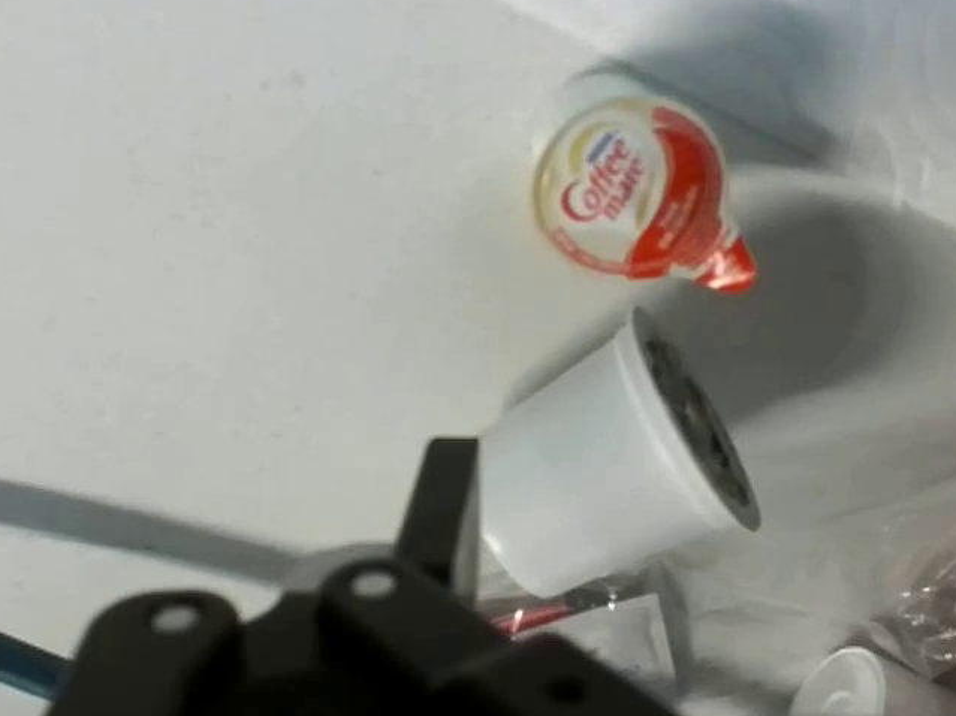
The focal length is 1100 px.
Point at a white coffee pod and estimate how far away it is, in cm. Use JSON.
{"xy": [614, 482], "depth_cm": 20.0}
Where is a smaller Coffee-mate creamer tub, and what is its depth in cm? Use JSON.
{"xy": [627, 183], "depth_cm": 19.1}
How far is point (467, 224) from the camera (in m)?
0.218
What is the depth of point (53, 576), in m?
0.236
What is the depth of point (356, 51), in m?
0.201
